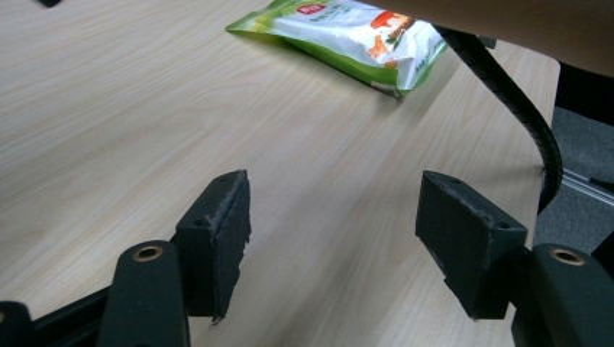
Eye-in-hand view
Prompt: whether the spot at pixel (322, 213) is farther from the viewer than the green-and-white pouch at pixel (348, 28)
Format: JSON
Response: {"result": false}

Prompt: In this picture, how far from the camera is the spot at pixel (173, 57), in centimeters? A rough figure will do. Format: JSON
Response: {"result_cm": 29}

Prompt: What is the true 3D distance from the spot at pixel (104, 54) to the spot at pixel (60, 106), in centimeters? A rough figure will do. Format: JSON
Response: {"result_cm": 8}

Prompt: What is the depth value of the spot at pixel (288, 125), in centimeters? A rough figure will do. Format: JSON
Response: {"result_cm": 25}

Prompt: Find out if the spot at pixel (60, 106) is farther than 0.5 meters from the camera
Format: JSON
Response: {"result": false}

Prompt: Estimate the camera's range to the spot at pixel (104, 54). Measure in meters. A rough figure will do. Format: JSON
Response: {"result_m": 0.28}

